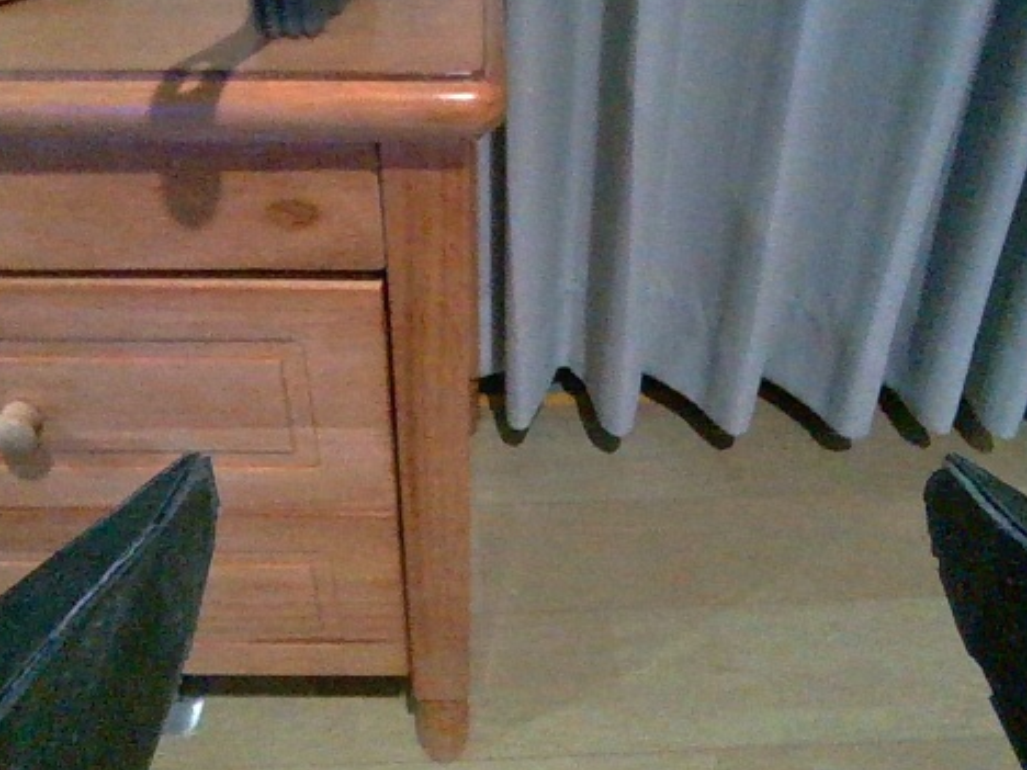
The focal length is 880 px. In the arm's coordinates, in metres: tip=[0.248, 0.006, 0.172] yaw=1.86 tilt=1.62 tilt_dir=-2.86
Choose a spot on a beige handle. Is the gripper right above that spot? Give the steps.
Beige handle: at (14, 428)
Going straight down, the gripper lands: below the image
Error right in the image ≈ -0.256 m
Error up in the image ≈ 0.281 m
Image right, in the arm's axes = (cos(yaw), sin(yaw)) = (cos(1.86), sin(1.86)) = (-0.285, 0.958)
Image up, in the arm's axes = (-sin(yaw), cos(yaw)) = (-0.958, -0.285)
Move = error right × image right + error up × image up = -0.256 × (-0.285, 0.958) + 0.281 × (-0.958, -0.285) = (-0.196, -0.325) m
Goal = tip + move = (0.248, 0.006) + (-0.196, -0.325) = (0.052, -0.319) m
Distance to move = √((-0.196)² + (-0.325)²) = 0.380 m
Lined up (within 0.02 m)? 0.380 ≥ 0.02, so no
